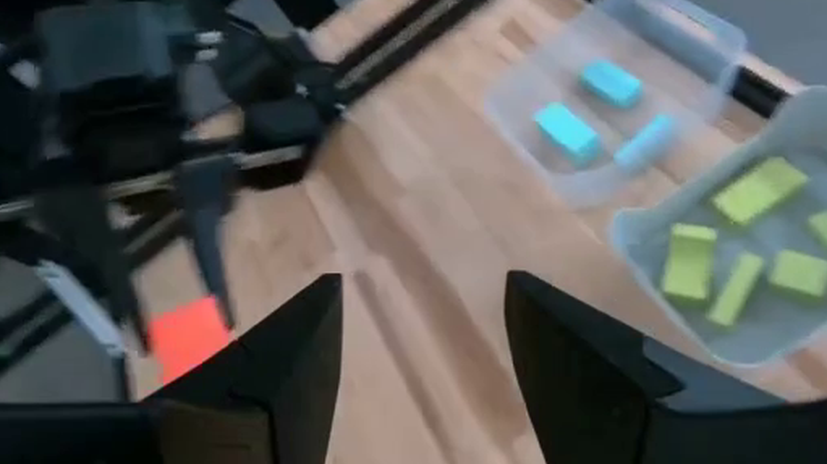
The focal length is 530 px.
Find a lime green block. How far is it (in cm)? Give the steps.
Location: (776, 180)
Edge pixels: (725, 214), (793, 167)
Apparent size = √((793 − 725)² + (214 − 167)²) = 83 px
True size ≈ 6.4 cm
Distance = focal length × true size / apparent size = 530 × 6.4 / 83 = 40.9 cm
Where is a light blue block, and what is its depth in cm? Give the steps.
Location: (562, 126)
Edge pixels: (543, 108), (594, 155)
Apparent size = √((594 − 543)² + (155 − 108)²) = 69 px
True size ≈ 6.8 cm
Distance = focal length × true size / apparent size = 530 × 6.8 / 69 = 52.2 cm
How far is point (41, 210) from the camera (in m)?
0.231
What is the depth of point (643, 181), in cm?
48.9
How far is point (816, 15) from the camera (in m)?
1.372
